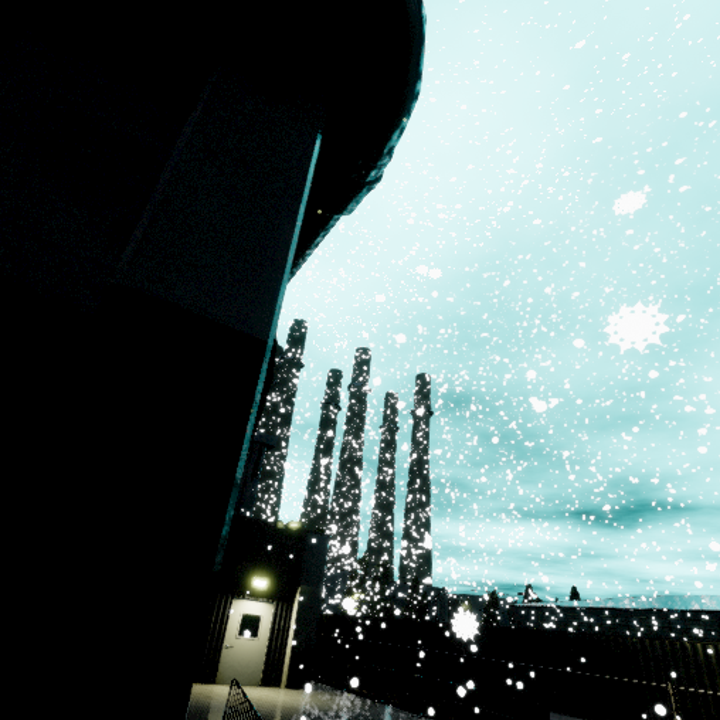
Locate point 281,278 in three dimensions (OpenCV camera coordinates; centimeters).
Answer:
(-55, -57, 319)

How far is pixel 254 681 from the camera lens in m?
14.4

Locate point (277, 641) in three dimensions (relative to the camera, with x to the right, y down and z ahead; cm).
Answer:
(-285, 965, 1520)

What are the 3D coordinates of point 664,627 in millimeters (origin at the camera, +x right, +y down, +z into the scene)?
(27128, 23908, 39924)

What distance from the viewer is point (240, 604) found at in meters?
15.1

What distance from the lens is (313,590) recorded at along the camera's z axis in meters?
16.3

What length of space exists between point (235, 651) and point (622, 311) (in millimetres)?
16903

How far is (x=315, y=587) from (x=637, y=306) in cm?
1739

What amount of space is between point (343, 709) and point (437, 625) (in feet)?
31.0

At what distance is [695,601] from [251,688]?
48.4 metres

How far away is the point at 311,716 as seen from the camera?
10.7m

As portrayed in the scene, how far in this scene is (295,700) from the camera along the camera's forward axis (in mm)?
12628

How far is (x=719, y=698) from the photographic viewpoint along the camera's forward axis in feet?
37.7

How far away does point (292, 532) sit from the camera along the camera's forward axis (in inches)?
670

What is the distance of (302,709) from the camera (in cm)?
1149

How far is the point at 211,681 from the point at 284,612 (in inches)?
115

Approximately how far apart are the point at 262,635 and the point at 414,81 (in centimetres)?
1643

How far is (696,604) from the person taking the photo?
41461 millimetres
